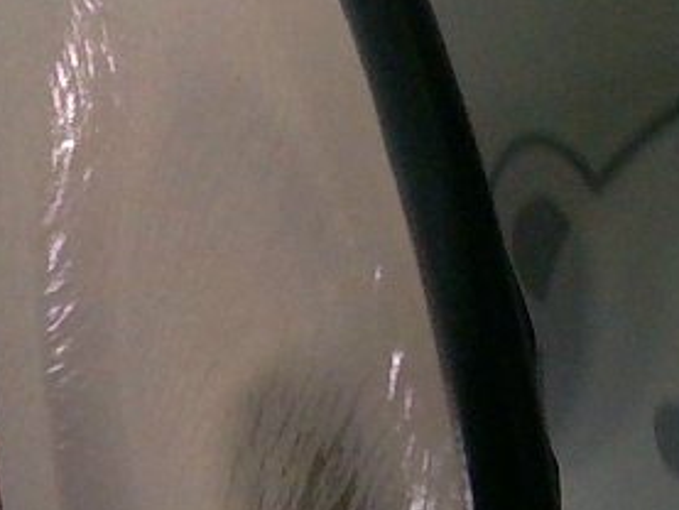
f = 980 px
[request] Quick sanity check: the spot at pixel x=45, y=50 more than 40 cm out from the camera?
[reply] no
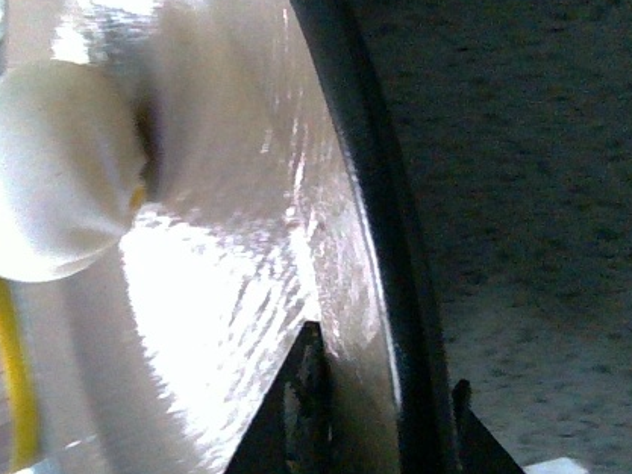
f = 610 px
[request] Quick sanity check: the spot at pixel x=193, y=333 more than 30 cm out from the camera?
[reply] no
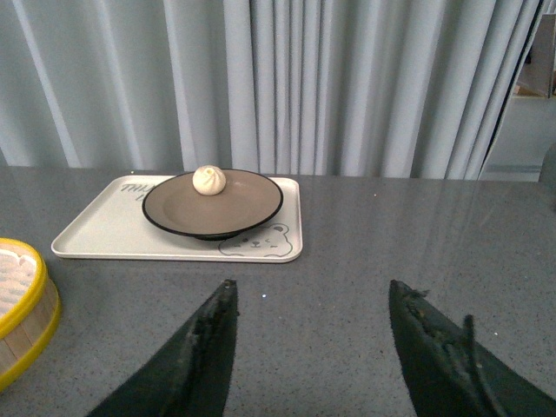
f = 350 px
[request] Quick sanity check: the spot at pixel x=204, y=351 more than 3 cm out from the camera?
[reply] yes
